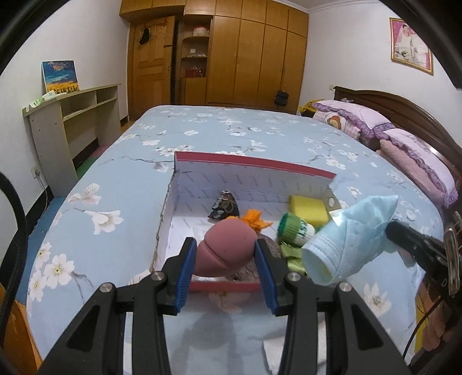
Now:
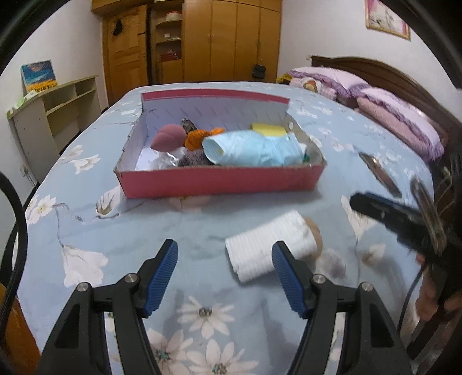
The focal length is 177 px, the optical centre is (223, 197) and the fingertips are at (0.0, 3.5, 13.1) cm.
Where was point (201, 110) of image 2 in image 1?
[241, 178]
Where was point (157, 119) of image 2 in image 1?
[191, 181]
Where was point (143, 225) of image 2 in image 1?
[181, 323]
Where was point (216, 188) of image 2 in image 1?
[257, 288]
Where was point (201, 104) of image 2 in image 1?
[243, 172]
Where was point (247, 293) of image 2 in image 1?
out of view
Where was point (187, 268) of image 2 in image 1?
[227, 364]
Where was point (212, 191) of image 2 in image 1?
[252, 290]
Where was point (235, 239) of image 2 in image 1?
[273, 344]
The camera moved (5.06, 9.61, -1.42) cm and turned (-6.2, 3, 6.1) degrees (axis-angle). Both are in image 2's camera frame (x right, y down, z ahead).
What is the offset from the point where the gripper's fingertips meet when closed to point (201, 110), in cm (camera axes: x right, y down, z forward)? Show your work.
Same point in image 1: (241, 178)
Lens distortion: too large to triangulate
Depth ≈ 29.4 cm
Right of the camera ≈ -4.0 cm
Down from the camera ≈ -15.7 cm
Offset = (right, down, depth) - fingertips = (-4.0, -15.7, 29.4) - (0.0, 3.5, 13.1) = (-4.0, -19.2, 16.3) cm
If I closed now, would that point be between the fingertips? no
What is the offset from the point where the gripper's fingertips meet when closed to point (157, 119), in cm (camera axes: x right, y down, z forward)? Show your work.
Same point in image 1: (191, 181)
Lens distortion: too large to triangulate
Depth ≈ 28.9 cm
Right of the camera ≈ -12.2 cm
Down from the camera ≈ -14.4 cm
Offset = (right, down, depth) - fingertips = (-12.2, -14.4, 28.9) - (0.0, 3.5, 13.1) = (-12.2, -17.9, 15.8) cm
If I closed now, would that point be between the fingertips? no
